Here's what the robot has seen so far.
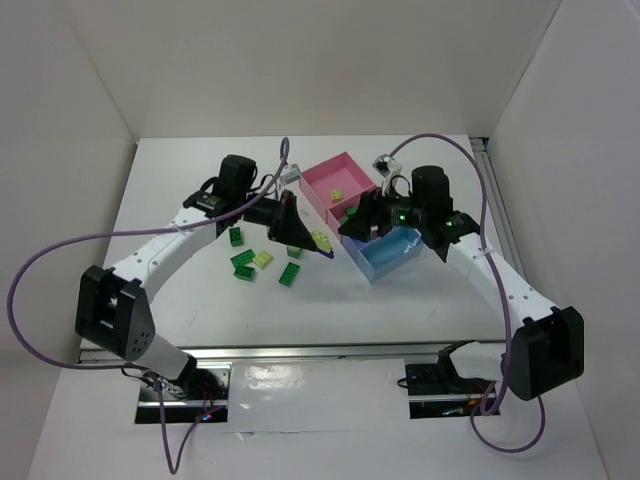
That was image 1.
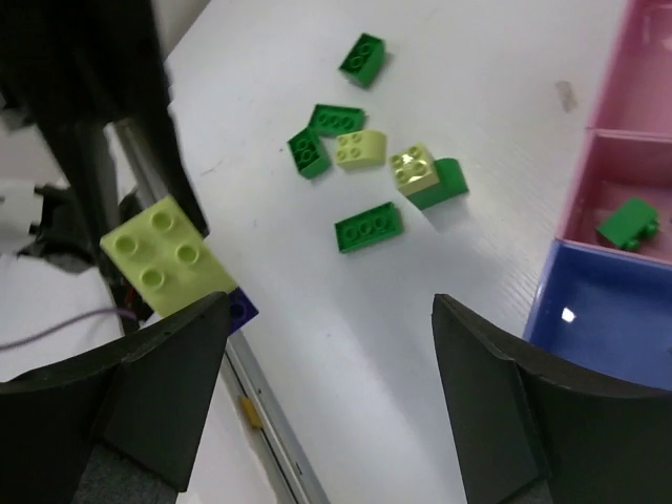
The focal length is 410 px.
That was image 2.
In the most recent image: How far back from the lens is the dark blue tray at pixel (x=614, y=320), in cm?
Roughly 28.4cm from the viewpoint.
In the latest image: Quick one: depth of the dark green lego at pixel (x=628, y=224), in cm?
I'd estimate 26.8cm.
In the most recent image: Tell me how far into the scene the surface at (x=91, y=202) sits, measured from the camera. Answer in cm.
16.0cm or so.
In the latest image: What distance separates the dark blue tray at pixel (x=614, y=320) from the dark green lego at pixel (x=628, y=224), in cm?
Around 6.8cm, point to point.
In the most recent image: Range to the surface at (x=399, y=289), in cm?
37.4cm.
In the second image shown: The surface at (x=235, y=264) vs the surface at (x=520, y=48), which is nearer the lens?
I'd say the surface at (x=520, y=48).
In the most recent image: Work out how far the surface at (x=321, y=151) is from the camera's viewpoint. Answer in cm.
That's 43.5cm.
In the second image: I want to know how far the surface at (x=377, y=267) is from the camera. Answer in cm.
Close to 39.1cm.
